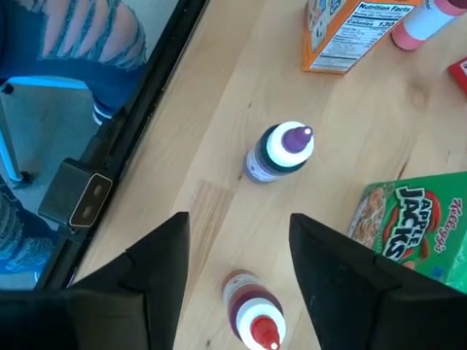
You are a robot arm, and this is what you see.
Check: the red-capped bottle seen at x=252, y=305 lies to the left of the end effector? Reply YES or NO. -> NO.
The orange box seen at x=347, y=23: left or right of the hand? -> Right.
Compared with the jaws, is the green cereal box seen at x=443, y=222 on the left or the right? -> Right.
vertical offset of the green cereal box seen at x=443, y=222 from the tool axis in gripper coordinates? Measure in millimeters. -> Down by 38 mm.
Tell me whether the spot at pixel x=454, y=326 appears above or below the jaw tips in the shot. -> Below.
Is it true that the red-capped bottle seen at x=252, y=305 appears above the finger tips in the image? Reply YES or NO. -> NO.
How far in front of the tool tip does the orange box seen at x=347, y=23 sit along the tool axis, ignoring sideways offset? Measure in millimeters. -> Approx. 153 mm.
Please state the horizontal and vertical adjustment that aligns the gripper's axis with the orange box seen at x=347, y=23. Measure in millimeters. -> Right by 85 mm, up by 77 mm.
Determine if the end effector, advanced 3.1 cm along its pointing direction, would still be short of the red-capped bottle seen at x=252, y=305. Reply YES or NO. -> YES.
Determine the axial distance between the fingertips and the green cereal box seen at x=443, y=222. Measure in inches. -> Approx. 2.8 in.
